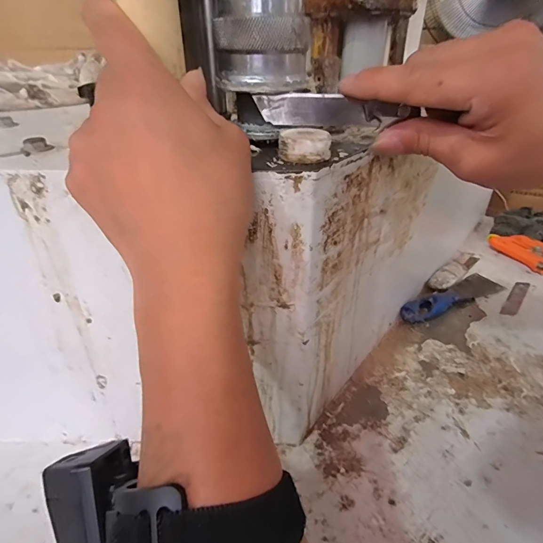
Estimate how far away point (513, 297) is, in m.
0.511
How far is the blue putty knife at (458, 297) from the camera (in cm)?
50.5
